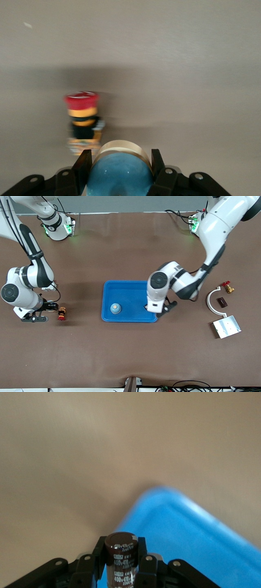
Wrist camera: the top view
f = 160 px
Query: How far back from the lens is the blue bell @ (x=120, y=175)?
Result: 0.120m
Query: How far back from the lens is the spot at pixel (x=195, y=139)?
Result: 0.225m
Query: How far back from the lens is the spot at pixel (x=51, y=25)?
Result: 0.190m
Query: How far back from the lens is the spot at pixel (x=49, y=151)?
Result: 0.227m
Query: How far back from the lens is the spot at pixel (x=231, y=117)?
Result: 0.218m
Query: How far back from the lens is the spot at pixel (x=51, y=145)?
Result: 0.225m
